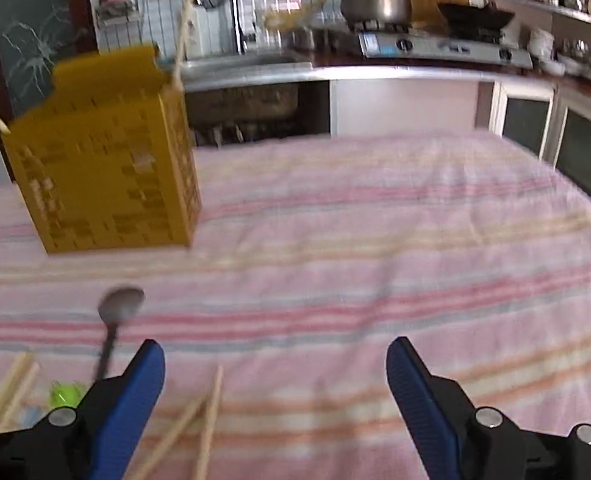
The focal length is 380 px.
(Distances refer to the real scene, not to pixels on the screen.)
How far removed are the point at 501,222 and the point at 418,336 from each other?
0.17 meters

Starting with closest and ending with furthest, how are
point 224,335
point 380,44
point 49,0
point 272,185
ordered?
point 224,335, point 272,185, point 380,44, point 49,0

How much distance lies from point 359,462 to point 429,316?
0.350ft

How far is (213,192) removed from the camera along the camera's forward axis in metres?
0.37

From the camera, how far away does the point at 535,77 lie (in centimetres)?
109.2

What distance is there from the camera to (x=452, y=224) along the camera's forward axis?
31.1cm

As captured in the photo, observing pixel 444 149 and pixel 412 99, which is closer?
pixel 444 149

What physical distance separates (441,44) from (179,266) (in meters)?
1.13

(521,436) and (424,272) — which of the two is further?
(424,272)

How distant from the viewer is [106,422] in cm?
7.0

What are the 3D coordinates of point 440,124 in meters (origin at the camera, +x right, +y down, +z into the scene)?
(0.496, -0.389, 1.169)

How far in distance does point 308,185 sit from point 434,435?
30.9 cm

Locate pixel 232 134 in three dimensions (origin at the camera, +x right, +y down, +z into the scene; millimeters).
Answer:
(-196, -334, 1148)

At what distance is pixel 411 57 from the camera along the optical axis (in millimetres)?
1017

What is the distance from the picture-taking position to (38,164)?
0.25 metres

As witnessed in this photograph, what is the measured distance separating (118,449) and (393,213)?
0.29 m

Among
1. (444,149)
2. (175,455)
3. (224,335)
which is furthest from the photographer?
(444,149)

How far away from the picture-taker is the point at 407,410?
0.10 m

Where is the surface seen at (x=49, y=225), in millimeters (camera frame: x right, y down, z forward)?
(-221, -13, 288)

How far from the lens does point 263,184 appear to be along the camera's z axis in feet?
1.23

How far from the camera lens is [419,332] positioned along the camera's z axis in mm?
219

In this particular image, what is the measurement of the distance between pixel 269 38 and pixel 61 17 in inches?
35.27

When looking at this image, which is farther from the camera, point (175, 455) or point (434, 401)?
point (175, 455)
